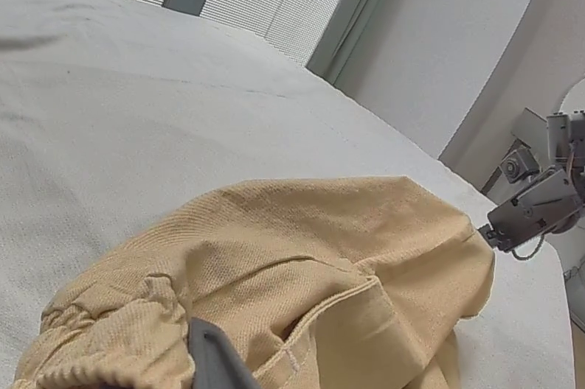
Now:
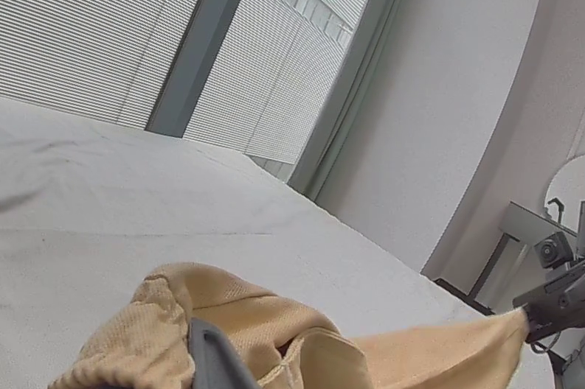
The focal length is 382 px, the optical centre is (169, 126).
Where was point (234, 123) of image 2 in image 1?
[251, 5]
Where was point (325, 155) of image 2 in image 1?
[342, 45]
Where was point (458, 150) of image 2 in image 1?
[477, 48]
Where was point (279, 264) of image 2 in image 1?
[302, 121]
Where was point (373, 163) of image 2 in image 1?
[390, 56]
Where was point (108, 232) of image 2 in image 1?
[132, 74]
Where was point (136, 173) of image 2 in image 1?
[156, 35]
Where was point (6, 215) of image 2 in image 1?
[29, 52]
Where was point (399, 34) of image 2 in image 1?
out of view
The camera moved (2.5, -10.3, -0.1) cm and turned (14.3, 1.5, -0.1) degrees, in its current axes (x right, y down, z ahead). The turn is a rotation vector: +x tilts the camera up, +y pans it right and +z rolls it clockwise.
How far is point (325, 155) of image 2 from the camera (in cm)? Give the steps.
Same point in image 1: (342, 45)
Lens distortion: too large to triangulate
Depth ≈ 205.2 cm
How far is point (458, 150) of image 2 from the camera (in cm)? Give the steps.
Same point in image 1: (477, 48)
Lens distortion: too large to triangulate
Depth ≈ 164.0 cm
